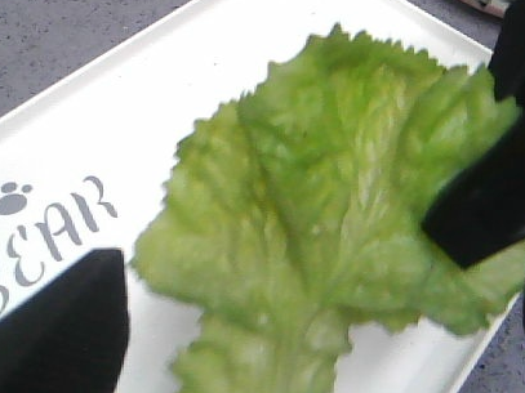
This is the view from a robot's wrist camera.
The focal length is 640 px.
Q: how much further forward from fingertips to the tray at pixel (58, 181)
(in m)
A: 0.205 m
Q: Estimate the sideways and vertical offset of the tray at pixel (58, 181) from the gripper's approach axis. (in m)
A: Left: 0.136 m, down: 0.082 m
